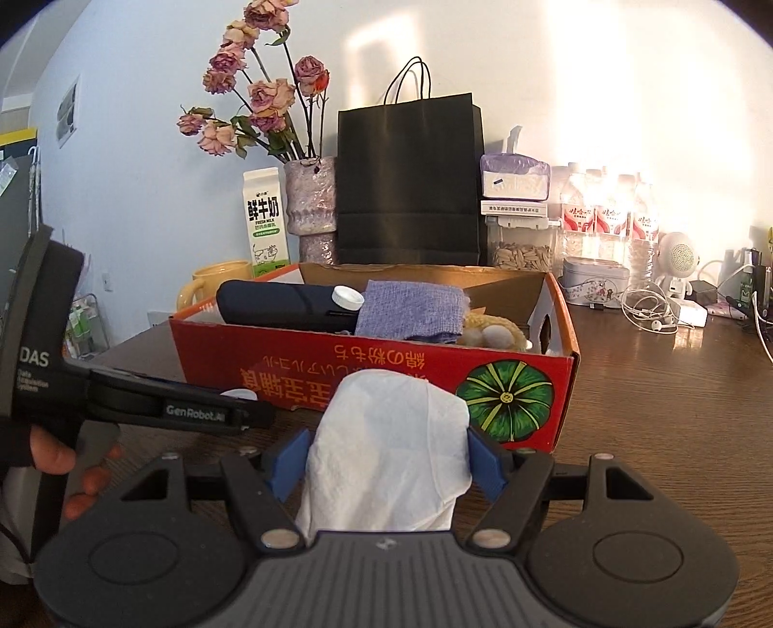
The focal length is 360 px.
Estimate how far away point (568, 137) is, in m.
0.501
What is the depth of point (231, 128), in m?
0.532
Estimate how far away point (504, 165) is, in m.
0.456
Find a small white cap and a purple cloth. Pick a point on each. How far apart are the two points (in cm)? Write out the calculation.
Small white cap: at (347, 297), depth ≈ 32.5 cm
Purple cloth: at (398, 310), depth ≈ 30.8 cm
Gap in the image plane ≈ 4.8 cm
Depth gap = 32.5 − 30.8 = 1.7 cm
Straight-line distance = √(gap in the image plane² + depth gap²) = √(4.8² + 1.7²) = 5.1 cm
